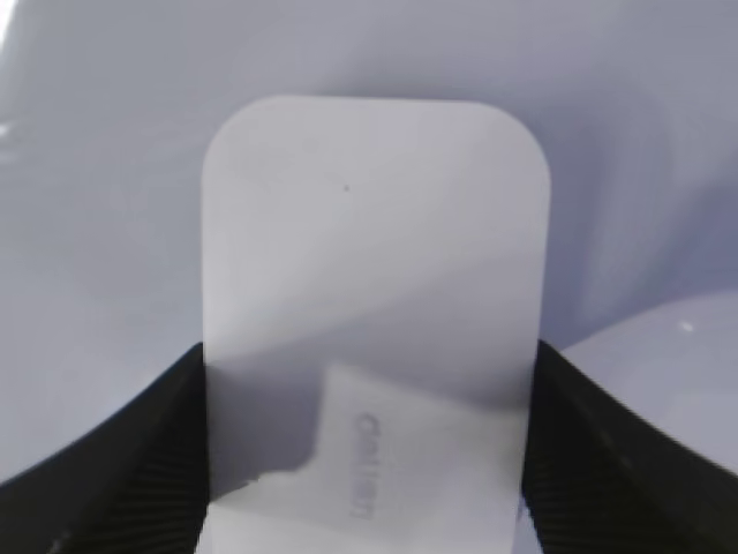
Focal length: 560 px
Query: I want to know how far the eraser at (375,313) is from pixel (443,491). Roughly is fine.
Result: 4 cm
Query: I want to know how far pixel (183,464) is from pixel (398,62). Roughly is fine.
Result: 9 cm
Query: I want to know how far pixel (298,119) is from pixel (481,523). Roughly is fine.
Result: 8 cm
Query: I want to know how far pixel (562,46) is from pixel (385,473). Roughly is fine.
Result: 10 cm
Query: Less than 5 cm between the lens and the eraser at (375,313)?
Result: no
Query: Is pixel (298,119) farther from the camera than pixel (398,62), or is it the other way around?
Result: pixel (398,62)
